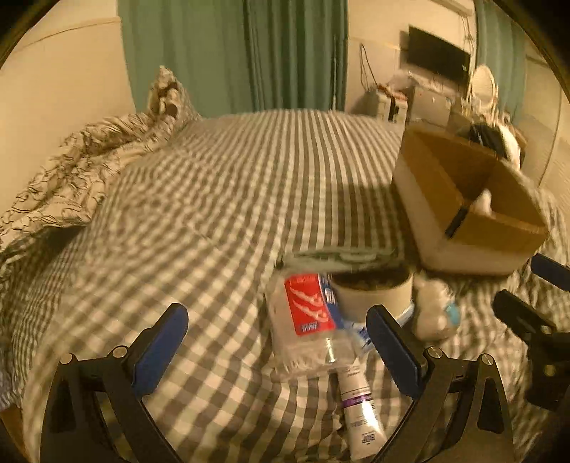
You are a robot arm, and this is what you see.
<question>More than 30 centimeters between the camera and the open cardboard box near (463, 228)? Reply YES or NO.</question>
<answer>NO</answer>
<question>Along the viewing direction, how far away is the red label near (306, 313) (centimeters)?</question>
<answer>15.4 centimeters</answer>
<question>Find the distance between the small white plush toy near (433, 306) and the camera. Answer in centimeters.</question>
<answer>16.1 centimeters</answer>
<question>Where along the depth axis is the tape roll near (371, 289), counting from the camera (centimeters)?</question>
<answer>17.5 centimeters</answer>
